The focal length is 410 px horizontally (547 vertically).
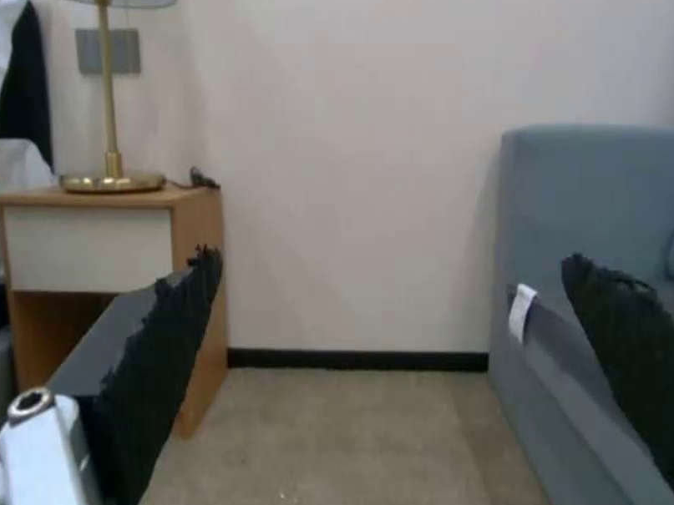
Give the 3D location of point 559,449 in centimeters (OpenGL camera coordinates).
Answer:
(42.0, -27.9, -73.8)

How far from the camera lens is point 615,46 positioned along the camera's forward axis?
1.119m

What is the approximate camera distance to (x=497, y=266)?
1.168 meters

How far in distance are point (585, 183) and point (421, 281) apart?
0.484m

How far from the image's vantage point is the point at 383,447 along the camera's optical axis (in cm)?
95.6

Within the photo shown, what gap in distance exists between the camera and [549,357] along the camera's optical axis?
2.474 feet

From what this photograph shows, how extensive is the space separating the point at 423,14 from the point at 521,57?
0.972 feet

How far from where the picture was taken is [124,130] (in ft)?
4.039

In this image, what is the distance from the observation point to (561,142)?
1021mm

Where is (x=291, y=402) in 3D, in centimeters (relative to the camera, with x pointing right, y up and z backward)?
(-12.6, -31.2, -112.3)

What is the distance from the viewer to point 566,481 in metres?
0.706

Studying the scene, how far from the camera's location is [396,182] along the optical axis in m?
1.207

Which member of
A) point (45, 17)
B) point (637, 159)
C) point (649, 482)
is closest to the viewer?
point (649, 482)

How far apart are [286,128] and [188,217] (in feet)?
1.217

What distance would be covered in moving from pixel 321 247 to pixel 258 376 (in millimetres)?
353

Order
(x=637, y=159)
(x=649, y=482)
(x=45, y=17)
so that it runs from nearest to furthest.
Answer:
(x=649, y=482) → (x=637, y=159) → (x=45, y=17)

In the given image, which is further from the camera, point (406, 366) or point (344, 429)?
point (406, 366)

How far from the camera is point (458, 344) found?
1.260 meters

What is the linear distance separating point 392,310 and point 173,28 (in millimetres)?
892

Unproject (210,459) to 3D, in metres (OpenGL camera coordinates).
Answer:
(-0.285, -0.353, -0.926)

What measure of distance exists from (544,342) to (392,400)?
46.6 centimetres

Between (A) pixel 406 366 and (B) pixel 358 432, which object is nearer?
(B) pixel 358 432

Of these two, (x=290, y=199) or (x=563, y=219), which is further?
(x=290, y=199)
